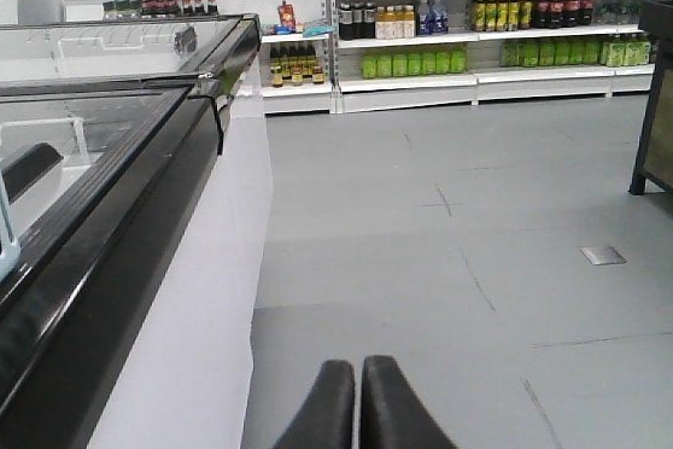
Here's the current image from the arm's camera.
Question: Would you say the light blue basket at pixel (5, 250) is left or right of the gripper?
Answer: left

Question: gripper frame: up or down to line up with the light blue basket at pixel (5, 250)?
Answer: down

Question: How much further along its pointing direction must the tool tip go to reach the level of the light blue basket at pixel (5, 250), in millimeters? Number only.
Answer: 229

